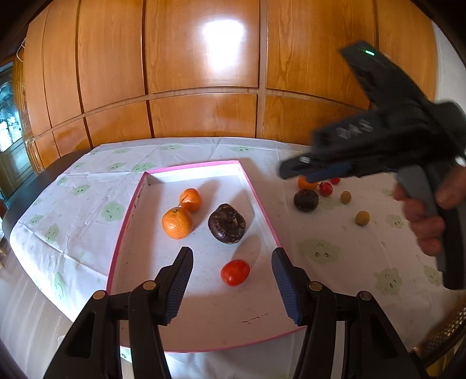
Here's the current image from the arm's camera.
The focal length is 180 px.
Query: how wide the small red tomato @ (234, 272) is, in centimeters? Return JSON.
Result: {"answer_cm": 3.0}
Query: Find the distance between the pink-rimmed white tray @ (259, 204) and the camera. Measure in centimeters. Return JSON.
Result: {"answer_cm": 23.9}
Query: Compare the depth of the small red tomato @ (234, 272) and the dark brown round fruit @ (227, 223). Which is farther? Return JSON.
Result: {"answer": "dark brown round fruit"}
